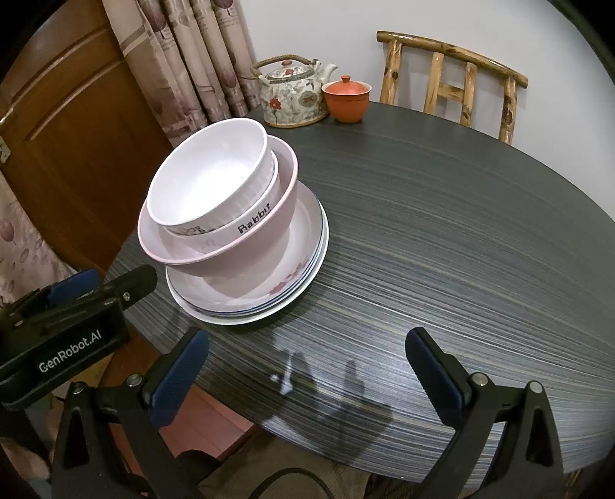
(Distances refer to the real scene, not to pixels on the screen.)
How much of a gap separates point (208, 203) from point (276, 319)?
0.127 meters

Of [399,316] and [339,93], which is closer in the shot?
[399,316]

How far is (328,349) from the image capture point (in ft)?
0.647

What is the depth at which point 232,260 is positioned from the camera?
5.96 inches

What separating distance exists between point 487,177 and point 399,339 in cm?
30.1

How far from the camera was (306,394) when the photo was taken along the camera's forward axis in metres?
0.179

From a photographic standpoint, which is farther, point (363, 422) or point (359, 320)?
point (359, 320)

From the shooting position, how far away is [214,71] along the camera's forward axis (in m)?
0.561

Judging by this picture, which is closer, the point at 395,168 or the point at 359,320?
the point at 359,320

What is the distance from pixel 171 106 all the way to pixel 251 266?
74.0 centimetres

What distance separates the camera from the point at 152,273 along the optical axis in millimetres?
133

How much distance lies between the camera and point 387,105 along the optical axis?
408 mm

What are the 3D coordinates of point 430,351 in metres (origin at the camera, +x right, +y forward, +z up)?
(0.050, 0.082, -0.037)

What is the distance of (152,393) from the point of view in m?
0.057

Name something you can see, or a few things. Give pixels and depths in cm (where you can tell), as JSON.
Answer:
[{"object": "white bowl", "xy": [208, 177], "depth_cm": 20.5}, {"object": "orange lidded cup", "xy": [346, 98], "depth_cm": 31.7}, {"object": "dark wood-grain table", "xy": [461, 250], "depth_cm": 22.6}, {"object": "flowered teapot", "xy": [294, 96], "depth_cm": 33.5}, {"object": "wooden chair", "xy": [450, 77]}, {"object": "wide pink bowl", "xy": [244, 261], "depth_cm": 16.1}]

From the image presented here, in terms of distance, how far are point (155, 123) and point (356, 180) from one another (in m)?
0.810

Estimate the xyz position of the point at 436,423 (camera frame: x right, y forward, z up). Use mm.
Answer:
(114, 147, -143)

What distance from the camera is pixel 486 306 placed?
7.50 inches
